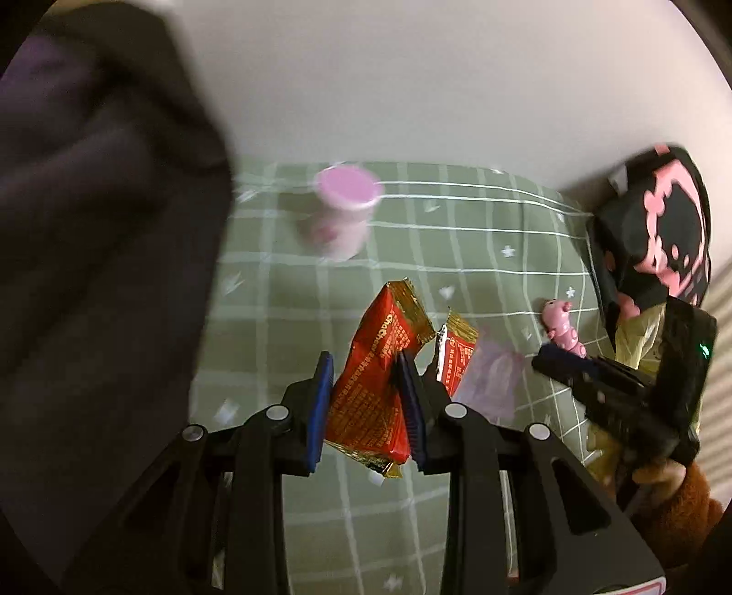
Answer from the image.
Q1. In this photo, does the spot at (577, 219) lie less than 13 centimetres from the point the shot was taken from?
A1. No

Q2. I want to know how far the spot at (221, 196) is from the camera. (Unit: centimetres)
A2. Approx. 20.9 centimetres

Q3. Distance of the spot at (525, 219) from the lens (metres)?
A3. Approx. 0.288 metres

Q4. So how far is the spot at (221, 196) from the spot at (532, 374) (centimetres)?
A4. Approx. 34.7 centimetres

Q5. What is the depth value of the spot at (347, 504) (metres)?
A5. Approx. 0.156 metres

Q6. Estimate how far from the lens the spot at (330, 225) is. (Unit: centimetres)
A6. Approx. 21.6 centimetres

